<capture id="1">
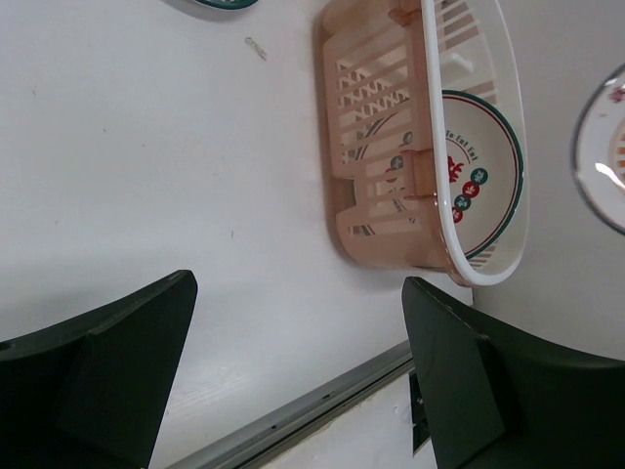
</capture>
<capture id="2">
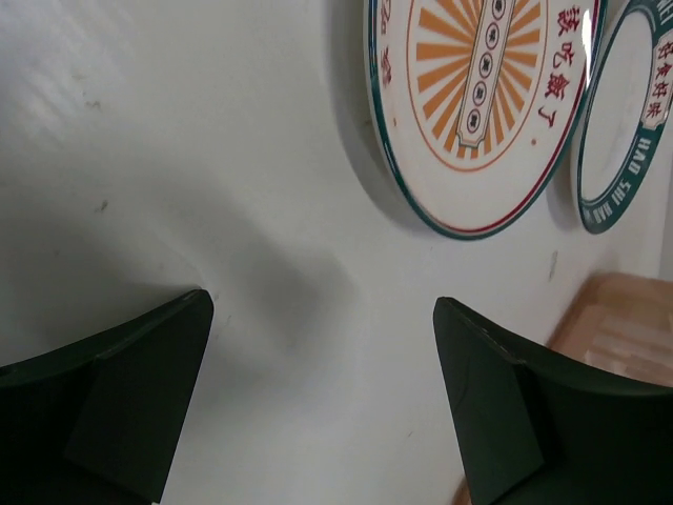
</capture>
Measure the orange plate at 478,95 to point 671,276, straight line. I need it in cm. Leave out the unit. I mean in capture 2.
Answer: 73.2
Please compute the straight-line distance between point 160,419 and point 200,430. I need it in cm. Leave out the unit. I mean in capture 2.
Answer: 6.0
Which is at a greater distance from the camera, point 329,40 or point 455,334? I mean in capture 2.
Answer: point 329,40
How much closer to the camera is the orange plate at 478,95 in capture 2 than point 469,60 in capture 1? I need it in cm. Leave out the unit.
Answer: 37.6
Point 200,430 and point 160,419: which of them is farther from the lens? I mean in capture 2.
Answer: point 200,430
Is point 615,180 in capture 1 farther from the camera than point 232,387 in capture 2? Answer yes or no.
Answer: Yes
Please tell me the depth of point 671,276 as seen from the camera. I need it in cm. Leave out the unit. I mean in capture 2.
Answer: 72.1
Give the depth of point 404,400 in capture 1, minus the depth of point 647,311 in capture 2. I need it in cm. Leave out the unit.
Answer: 17.1
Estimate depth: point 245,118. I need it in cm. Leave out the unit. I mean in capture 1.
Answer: 39.2
